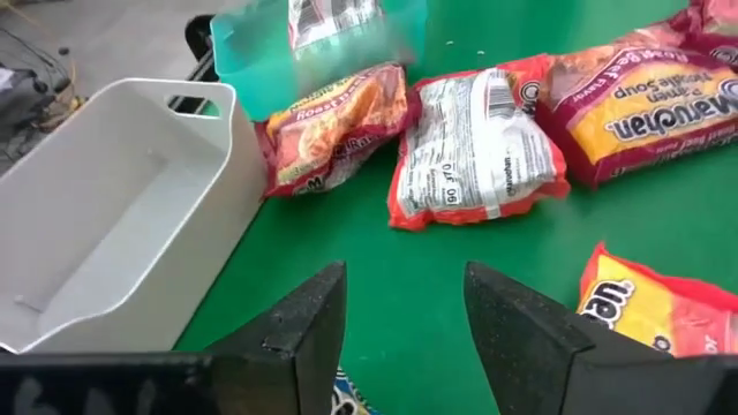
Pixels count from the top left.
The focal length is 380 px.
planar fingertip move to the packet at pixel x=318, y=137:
Left: 4.7 centimeters; up: 1.5 centimeters.
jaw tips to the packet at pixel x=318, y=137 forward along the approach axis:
16.0 centimeters.
